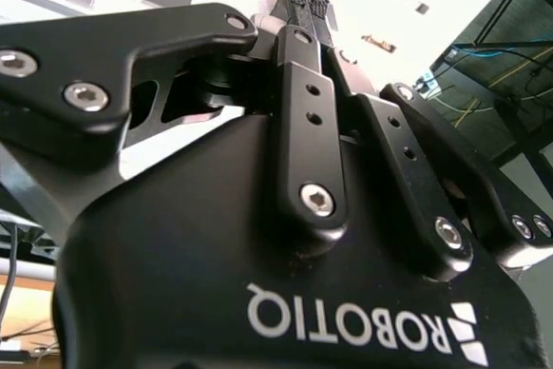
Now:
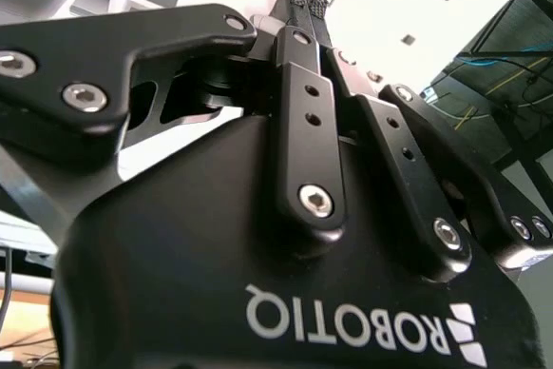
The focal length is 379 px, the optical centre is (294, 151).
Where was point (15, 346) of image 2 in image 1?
[23, 335]
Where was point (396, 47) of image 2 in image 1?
[410, 16]
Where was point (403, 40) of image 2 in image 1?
[417, 9]
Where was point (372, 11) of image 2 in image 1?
out of view
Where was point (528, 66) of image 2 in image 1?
[533, 57]
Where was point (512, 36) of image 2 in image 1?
[516, 28]
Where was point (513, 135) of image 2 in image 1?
[516, 127]
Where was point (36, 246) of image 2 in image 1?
hidden
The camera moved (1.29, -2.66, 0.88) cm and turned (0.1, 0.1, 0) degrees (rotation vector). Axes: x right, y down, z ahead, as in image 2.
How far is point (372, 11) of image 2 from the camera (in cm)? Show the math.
Match in image 1: out of view, so can't triangulate
Depth ≈ 25.9 cm
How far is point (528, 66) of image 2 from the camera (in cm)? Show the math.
Match in image 1: (533, 57)
Lens distortion: small
Corrected for the turn = (533, 57) rotated by (-0.1, -0.1, 0) degrees = (532, 58)
Disparity in y = 58 − 66 = -8 px, too small to triangulate
Depth ≈ 124.4 cm
